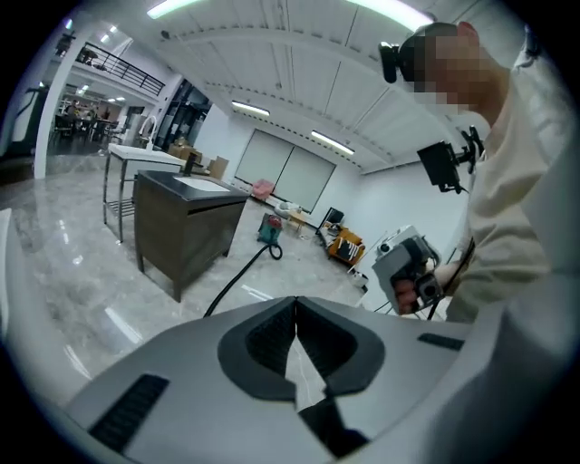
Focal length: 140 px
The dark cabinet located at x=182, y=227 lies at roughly 53.9 cm from the camera.
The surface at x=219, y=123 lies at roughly 434.3 cm from the camera.
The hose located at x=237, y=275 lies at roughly 124.1 cm from the camera.
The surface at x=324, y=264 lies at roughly 252.3 cm from the camera.
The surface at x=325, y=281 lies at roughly 194.3 cm from the camera.
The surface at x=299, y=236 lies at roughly 333.8 cm from the camera.
